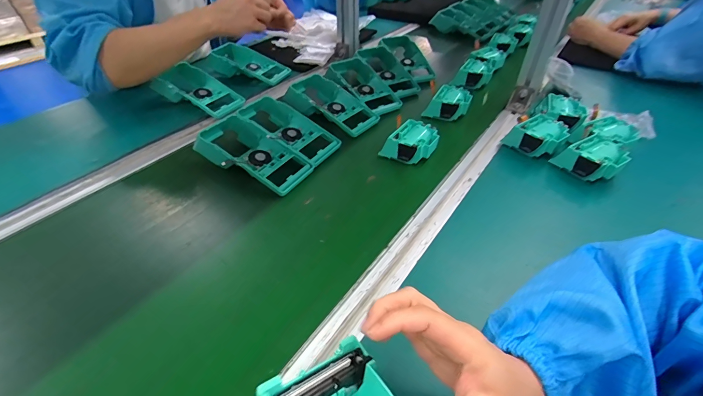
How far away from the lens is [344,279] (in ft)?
2.638

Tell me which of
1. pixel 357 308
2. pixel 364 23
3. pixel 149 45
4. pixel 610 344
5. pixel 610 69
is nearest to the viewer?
pixel 610 344

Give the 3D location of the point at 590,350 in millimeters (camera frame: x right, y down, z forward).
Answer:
(160, 102, 229)

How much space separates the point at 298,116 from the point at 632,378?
0.543m

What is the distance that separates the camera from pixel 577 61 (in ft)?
2.731

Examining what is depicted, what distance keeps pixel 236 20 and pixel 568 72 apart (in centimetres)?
64.4

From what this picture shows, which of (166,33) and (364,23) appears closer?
(166,33)

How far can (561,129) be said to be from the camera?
1.778 ft

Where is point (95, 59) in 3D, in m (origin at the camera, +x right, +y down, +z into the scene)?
(-0.432, -0.234, 0.578)

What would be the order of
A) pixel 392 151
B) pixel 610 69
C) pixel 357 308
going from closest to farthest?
pixel 357 308
pixel 392 151
pixel 610 69

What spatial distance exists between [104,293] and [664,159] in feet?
4.241

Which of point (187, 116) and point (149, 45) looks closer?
point (149, 45)

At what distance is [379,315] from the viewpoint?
22.0 centimetres

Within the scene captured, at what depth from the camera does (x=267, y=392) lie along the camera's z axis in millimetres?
173

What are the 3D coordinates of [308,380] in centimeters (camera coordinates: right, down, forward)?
(-2.4, 10.3, 19.4)

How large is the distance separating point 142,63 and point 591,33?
1.036 meters

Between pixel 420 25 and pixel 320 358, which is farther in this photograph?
pixel 420 25

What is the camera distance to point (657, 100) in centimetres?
76.4

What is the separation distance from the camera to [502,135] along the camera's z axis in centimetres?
60.0

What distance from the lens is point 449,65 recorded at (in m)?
1.012

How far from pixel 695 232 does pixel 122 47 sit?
143.5 centimetres

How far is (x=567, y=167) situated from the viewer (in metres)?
0.514

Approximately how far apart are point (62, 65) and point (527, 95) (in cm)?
83.3
